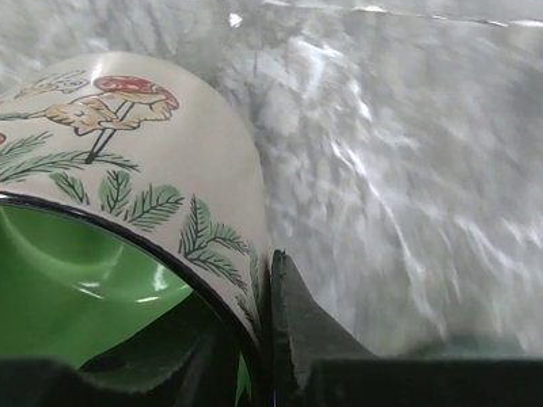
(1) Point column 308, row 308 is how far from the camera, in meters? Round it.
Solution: 0.10 m
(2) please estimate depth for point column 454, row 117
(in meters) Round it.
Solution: 0.23 m
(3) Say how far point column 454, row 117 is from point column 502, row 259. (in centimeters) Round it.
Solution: 8 cm
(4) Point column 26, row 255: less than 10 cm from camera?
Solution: Nope
